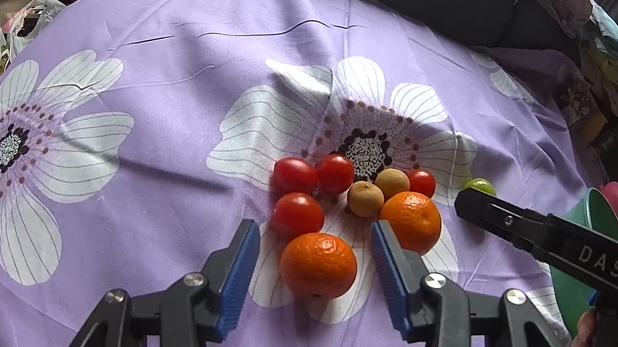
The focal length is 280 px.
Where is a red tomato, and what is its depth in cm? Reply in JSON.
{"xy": [296, 215], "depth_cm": 16.0}
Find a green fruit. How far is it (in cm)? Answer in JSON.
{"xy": [482, 184], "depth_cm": 22.2}
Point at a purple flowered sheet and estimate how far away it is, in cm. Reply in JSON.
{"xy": [119, 153], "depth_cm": 15.9}
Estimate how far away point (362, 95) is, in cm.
23.3
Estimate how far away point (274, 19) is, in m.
0.31
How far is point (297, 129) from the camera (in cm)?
21.0
